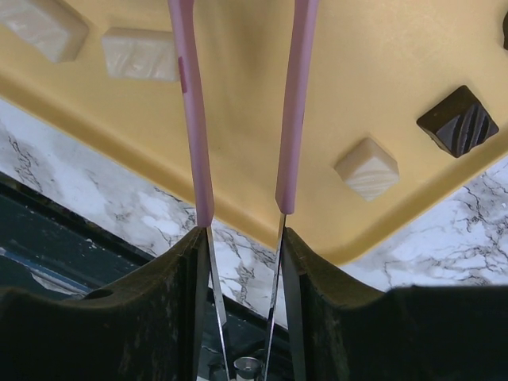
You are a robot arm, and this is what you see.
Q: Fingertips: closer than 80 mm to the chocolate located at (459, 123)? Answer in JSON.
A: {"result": false}
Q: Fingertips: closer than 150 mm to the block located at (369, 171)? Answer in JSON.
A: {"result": true}
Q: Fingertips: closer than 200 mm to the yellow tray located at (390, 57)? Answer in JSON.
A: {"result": true}
